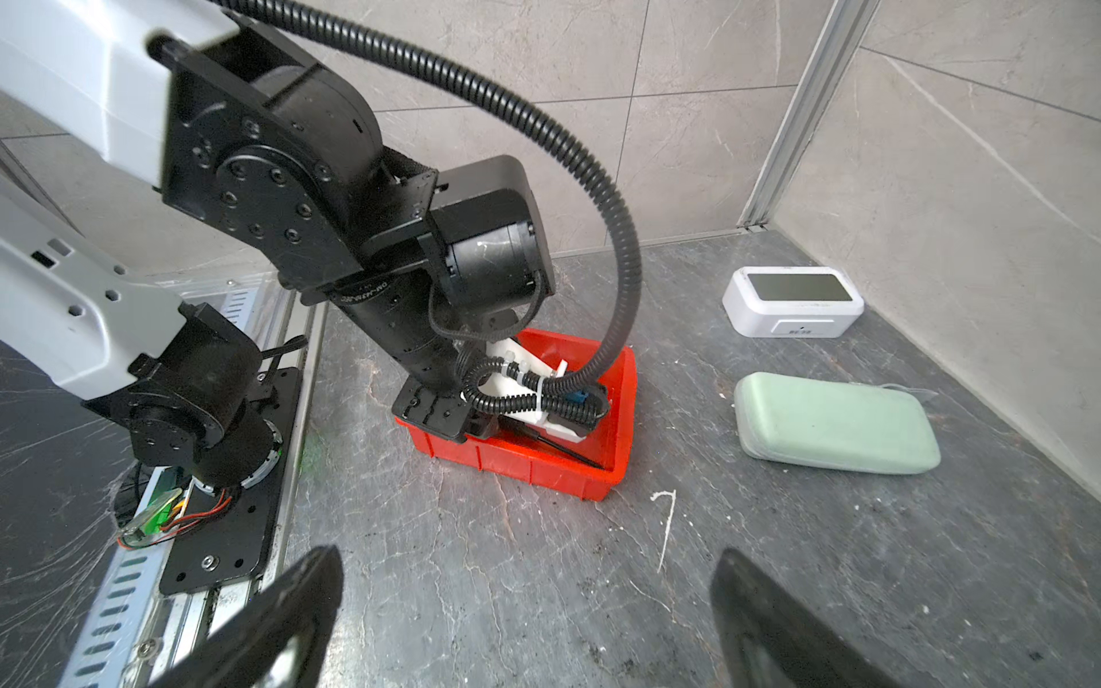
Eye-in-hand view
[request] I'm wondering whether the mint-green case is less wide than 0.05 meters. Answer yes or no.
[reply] no
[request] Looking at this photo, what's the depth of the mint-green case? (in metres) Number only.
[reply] 0.344
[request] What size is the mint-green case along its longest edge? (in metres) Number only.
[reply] 0.175
